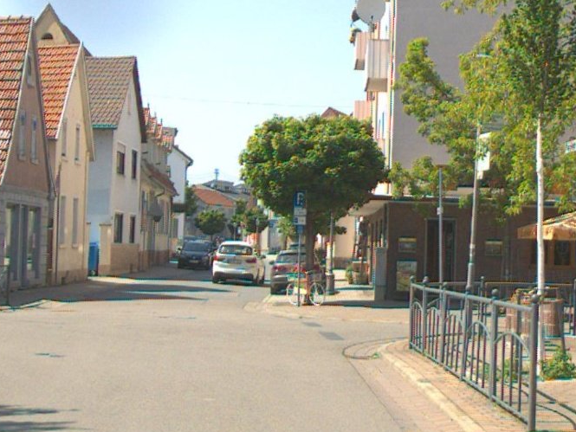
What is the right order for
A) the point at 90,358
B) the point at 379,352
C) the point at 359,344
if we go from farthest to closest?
the point at 359,344
the point at 379,352
the point at 90,358

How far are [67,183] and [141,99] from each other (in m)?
17.1

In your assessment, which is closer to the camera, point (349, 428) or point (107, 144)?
point (349, 428)

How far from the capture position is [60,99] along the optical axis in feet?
152

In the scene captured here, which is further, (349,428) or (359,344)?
(359,344)

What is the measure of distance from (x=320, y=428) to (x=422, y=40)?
30489 mm

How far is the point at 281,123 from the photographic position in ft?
129

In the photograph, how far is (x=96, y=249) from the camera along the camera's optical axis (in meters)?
57.2

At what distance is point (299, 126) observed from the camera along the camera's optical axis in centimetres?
3860

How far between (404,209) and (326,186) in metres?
3.86

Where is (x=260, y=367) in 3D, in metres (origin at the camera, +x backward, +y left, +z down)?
(-17.66, 0.34, 1.82)

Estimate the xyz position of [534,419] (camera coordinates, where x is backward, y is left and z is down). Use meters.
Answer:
(-10.91, -1.94, 1.53)

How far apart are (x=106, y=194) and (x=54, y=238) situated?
41.8 ft

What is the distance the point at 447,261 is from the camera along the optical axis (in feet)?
136

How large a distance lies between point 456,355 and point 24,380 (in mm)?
4967

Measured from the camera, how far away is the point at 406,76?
36509 millimetres

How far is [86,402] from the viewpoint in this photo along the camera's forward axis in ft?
44.8

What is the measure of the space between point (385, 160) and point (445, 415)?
96.6 feet

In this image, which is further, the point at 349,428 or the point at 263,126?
the point at 263,126

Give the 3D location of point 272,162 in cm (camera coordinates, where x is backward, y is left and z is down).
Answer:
(-3824, 42, -141)

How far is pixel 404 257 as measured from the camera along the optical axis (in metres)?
40.7

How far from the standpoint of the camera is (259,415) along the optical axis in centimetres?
1232

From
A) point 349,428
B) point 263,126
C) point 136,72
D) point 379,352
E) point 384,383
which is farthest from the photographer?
point 136,72
